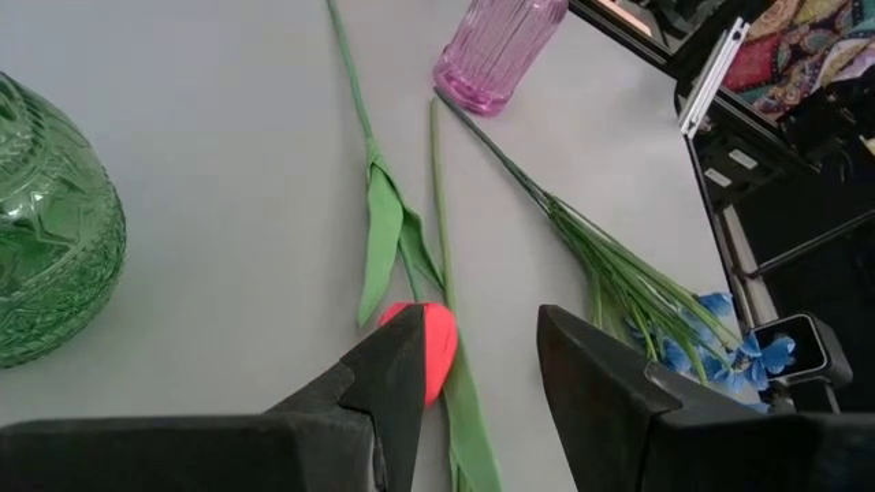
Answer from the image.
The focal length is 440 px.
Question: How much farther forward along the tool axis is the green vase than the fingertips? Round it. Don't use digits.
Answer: One centimetre

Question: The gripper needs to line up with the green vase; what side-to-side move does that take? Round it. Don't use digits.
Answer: Left eleven centimetres

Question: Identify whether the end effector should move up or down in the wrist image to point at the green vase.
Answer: Up

